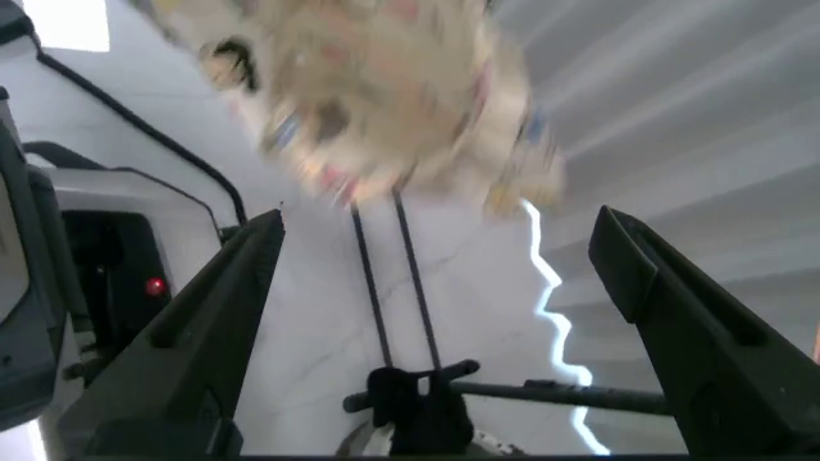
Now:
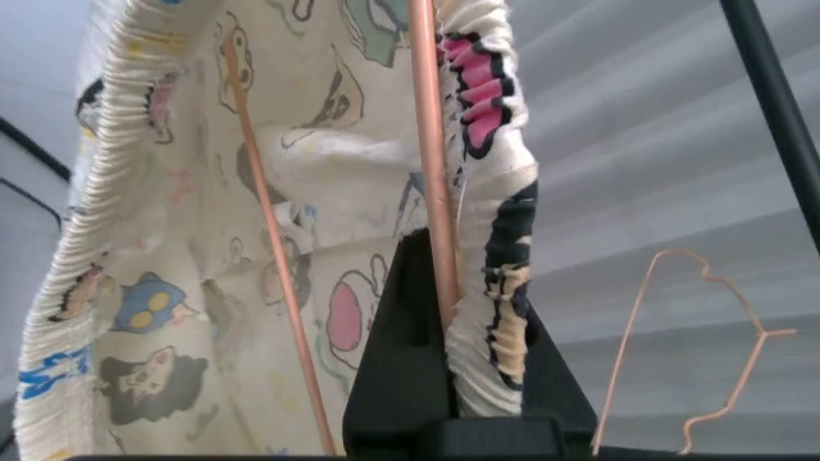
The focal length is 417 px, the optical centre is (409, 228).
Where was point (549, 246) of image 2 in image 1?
[696, 175]
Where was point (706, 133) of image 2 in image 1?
out of view
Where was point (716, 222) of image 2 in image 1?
out of view
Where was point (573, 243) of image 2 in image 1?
[729, 168]
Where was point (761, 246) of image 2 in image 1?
out of view
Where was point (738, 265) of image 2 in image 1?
out of view
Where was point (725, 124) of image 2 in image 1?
out of view
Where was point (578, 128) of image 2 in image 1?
[728, 26]
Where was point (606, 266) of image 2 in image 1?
[779, 190]
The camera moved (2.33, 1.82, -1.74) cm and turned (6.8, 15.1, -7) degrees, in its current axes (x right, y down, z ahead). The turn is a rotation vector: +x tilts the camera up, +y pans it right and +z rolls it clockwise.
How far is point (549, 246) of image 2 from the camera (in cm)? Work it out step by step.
Same point in image 1: (696, 175)
Lens distortion: small
Without the rotation = (696, 175) rotated by (-6.8, -15.1, 7) degrees = (556, 253)
Parallax in x = 556 - 549 = 7 px, too small to triangulate
Depth by eye ≈ 116.6 cm
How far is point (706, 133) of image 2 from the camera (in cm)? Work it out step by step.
Same point in image 1: out of view, so can't triangulate
Depth by eye ≈ 91.6 cm
